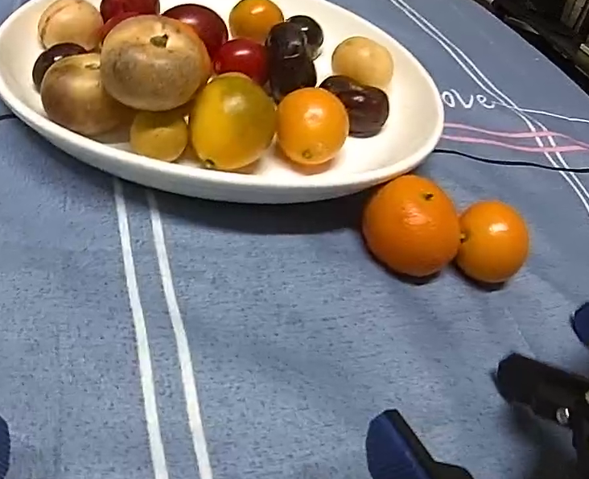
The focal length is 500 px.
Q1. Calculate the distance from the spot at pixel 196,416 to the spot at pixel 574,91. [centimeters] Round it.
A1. 55 cm

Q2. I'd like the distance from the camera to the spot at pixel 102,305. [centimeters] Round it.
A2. 16 cm

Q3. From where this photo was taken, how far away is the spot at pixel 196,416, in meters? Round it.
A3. 0.14 m

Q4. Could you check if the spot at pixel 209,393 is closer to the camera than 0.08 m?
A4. no

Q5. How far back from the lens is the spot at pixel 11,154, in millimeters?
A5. 199 mm

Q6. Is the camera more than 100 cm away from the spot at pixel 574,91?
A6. no

